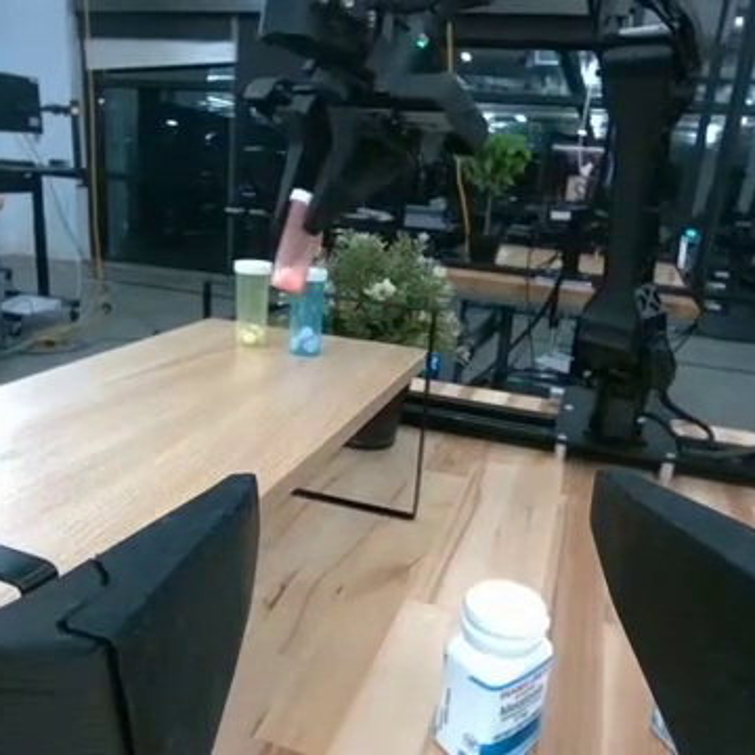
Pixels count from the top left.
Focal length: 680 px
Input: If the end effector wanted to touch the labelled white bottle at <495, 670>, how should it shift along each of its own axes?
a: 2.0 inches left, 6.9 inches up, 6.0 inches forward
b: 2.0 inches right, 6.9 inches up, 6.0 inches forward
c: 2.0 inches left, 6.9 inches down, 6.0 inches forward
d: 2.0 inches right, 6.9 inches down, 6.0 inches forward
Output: d
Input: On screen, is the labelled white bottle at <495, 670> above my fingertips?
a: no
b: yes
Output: a
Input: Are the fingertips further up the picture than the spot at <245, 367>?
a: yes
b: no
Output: b
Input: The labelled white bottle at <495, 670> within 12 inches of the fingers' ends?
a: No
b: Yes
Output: b
